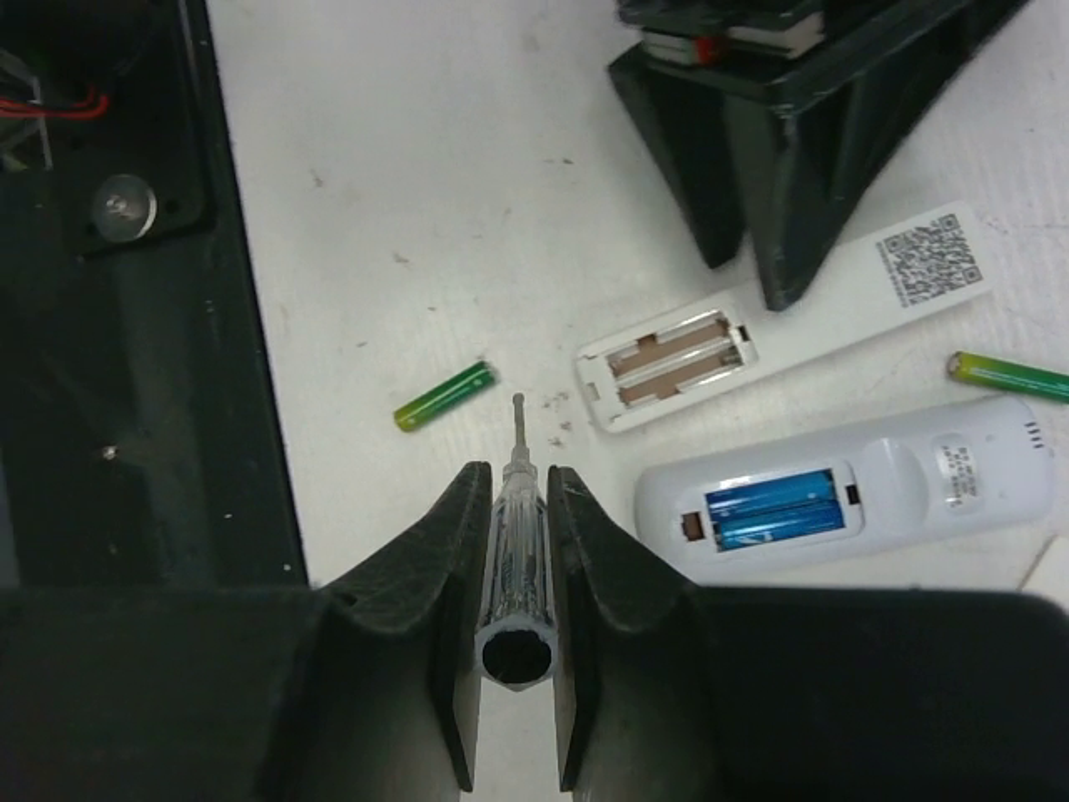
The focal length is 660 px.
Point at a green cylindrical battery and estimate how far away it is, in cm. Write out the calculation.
Position in the image: (480, 376)
Edges: (397, 425), (491, 370)
Span in pixels = √((491 − 397)² + (425 − 370)²) = 109 px
Real span ≈ 4.4 cm
Depth = focal length × real span ÷ span in pixels = 660 × 4.4 ÷ 109 = 26.6 cm
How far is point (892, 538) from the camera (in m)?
0.227
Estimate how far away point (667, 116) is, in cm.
21.6
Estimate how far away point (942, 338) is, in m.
0.245
